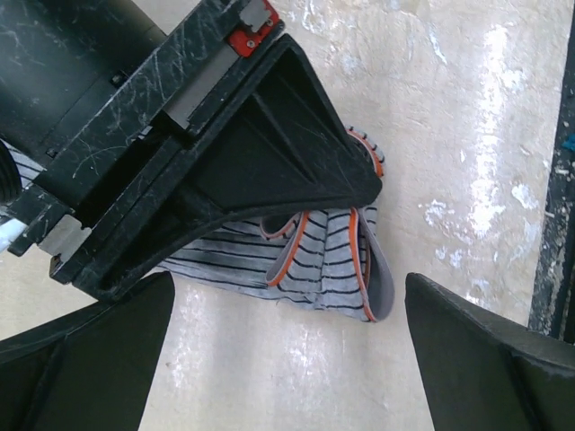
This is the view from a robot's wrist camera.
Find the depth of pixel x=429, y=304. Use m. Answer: Its depth is about 0.116 metres.
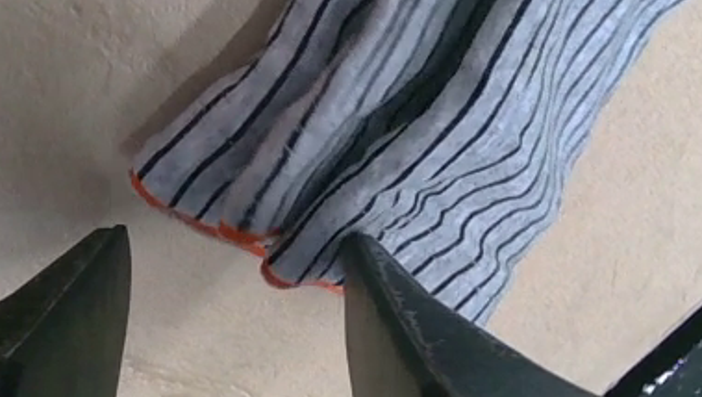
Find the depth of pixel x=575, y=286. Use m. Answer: Its depth is about 0.267 metres.
